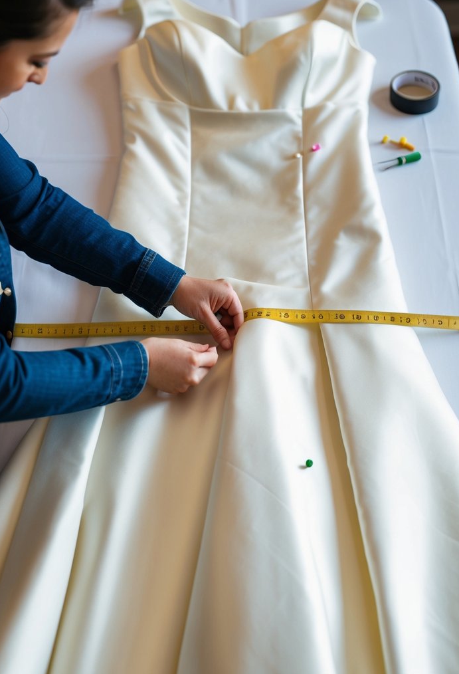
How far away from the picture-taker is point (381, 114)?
6.24 ft

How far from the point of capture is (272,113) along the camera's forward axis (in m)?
1.80

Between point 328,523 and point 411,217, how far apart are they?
0.80 meters

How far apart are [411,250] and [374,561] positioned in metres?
0.76

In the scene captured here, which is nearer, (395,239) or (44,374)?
(44,374)

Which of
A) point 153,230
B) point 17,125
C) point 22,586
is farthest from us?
point 17,125

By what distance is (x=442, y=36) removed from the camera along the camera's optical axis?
2098mm

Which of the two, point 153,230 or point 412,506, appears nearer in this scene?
point 412,506

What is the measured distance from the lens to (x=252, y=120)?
1799 mm

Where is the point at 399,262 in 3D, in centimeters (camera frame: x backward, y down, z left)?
(-162, -16, -37)

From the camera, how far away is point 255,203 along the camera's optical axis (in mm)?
1672

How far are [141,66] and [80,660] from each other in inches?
57.2

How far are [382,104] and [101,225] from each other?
88cm

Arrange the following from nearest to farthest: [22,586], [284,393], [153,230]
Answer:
[22,586]
[284,393]
[153,230]

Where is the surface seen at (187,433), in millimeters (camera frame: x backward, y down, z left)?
(-1305, 169, 74)

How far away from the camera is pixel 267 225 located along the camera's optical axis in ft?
5.33

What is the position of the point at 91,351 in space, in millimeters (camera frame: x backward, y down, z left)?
(-1267, 24, 236)

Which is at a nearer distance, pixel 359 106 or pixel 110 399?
pixel 110 399

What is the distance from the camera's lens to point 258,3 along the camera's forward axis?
7.23ft

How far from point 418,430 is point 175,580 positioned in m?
0.47

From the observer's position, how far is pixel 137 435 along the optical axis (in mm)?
1301

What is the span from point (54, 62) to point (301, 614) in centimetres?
165

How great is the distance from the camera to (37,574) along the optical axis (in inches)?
43.4
